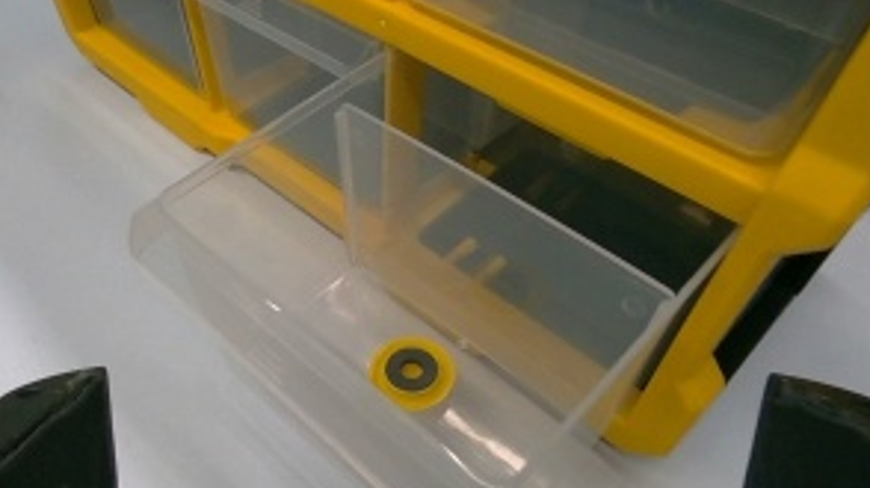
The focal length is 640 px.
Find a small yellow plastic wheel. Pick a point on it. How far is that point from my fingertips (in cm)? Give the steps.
Where the fingertips would meet: pixel (413, 389), depth ≈ 11.2 cm
Small yellow plastic wheel: pixel (412, 365), depth ≈ 22.3 cm
Ahead = object depth − fingertip depth = 22.3 − 11.2 = 11.1 cm
Right of the fingertips ≈ 0.9 cm
Down from the fingertips ≈ 0.0 cm
Total distance = √(ahead² + right² + down²) = √(11.1² + 0.9² + 0.0²) = 11.1 cm
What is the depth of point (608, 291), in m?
0.165
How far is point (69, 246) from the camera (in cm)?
30.1
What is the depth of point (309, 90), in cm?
25.5
